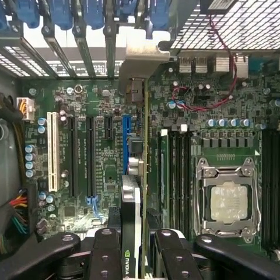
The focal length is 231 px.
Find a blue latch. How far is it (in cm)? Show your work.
Location: (61, 14)
Opposite edges: (51, 15), (71, 14)
Apparent size = √((71 - 51)² + (15 - 14)²) = 20 px
Real size ≈ 1.2 cm
Depth = focal length · real size / apparent size = 231 · 1.2 / 20 = 13.9 cm
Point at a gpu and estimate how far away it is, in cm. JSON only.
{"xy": [132, 204], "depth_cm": 12.8}
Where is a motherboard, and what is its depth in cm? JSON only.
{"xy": [81, 104], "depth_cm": 26.0}
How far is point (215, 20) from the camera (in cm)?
16.5
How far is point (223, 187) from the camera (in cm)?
26.2
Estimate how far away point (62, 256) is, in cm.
9.0
